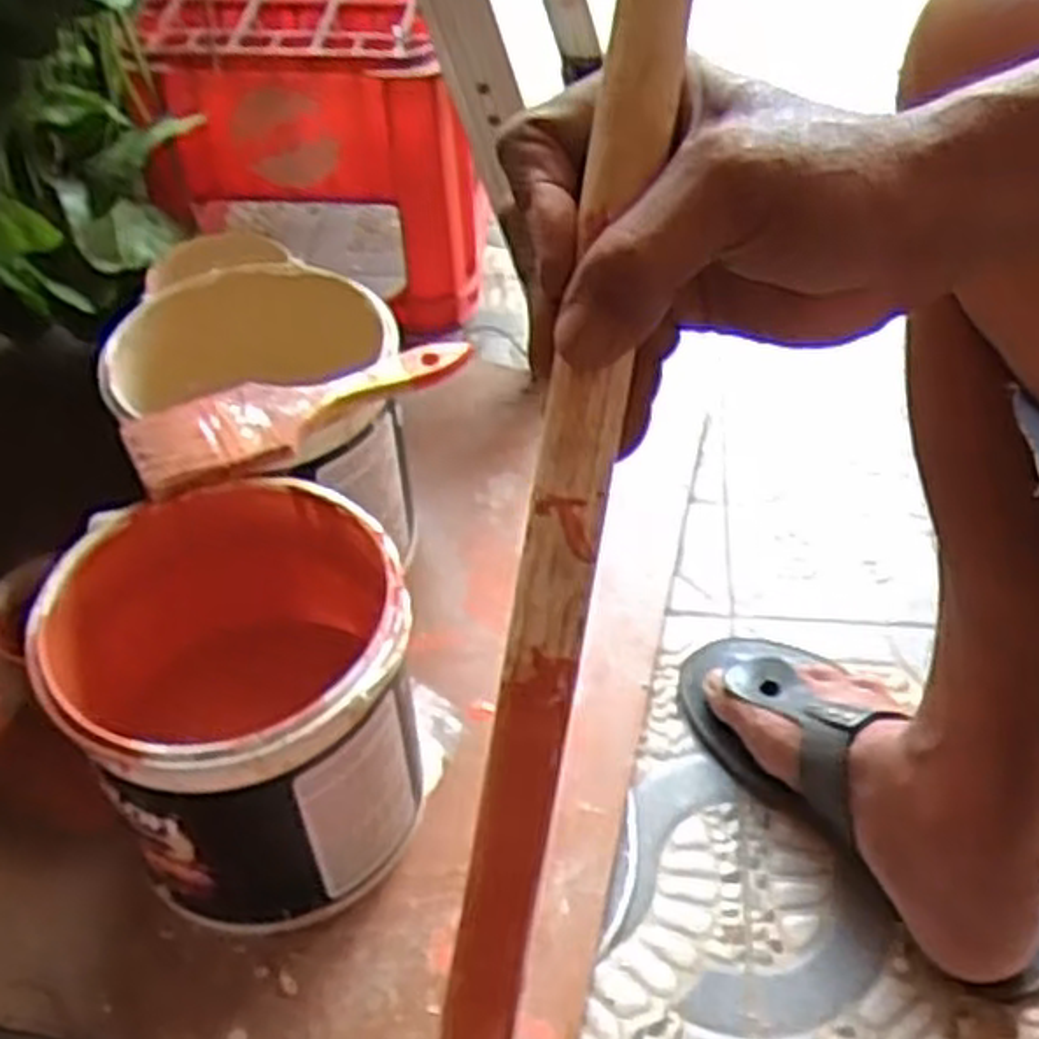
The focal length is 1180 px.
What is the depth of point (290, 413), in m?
0.68
